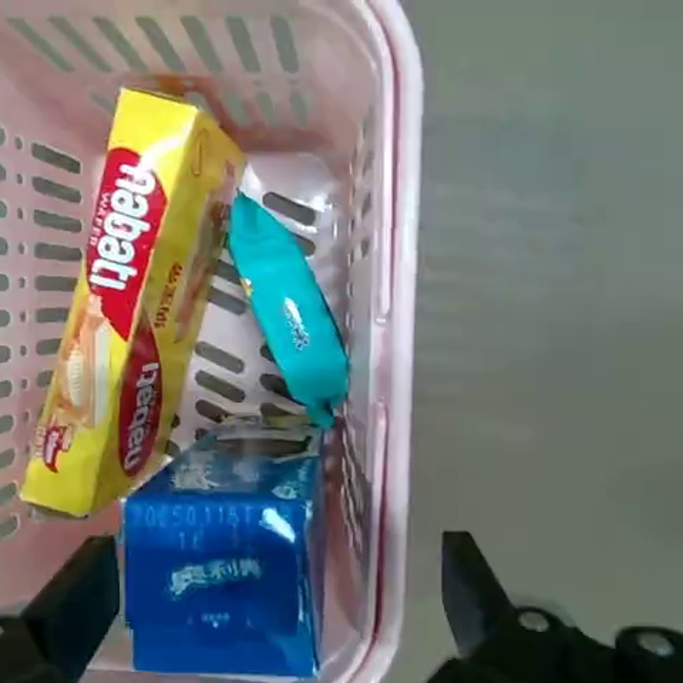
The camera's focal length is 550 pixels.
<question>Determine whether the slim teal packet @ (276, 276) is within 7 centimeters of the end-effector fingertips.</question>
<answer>no</answer>
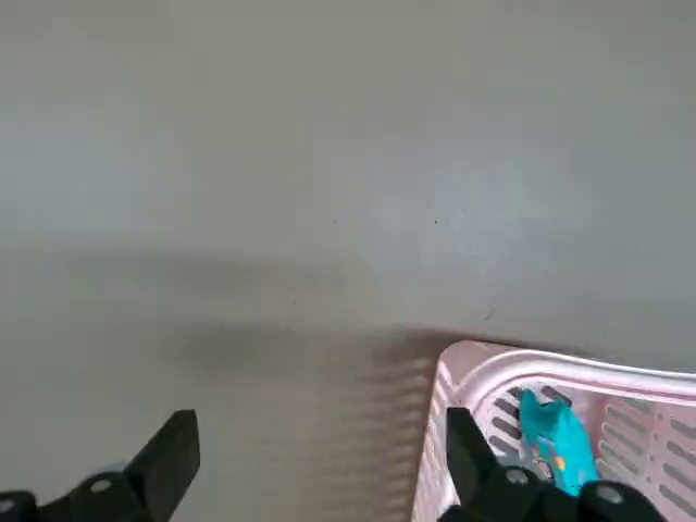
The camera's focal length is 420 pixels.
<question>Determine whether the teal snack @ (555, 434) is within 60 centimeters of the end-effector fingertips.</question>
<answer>yes</answer>
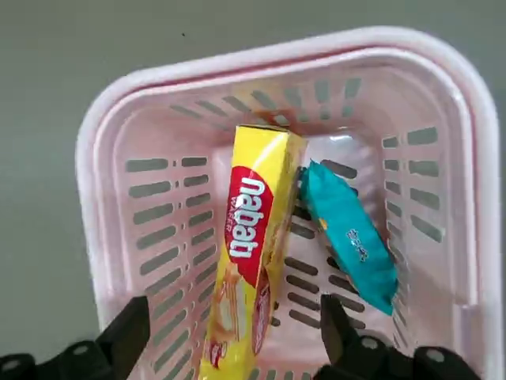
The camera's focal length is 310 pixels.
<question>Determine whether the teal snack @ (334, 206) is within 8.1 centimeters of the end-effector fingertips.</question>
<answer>no</answer>
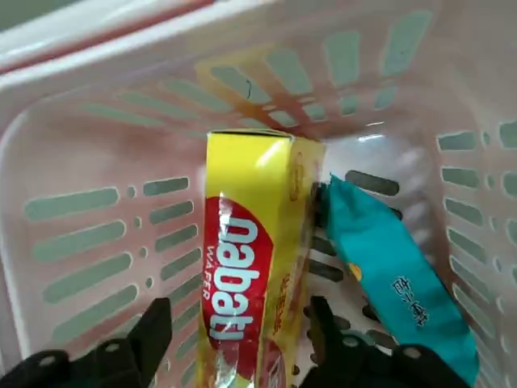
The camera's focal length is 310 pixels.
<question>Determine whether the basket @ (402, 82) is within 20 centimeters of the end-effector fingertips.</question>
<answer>yes</answer>
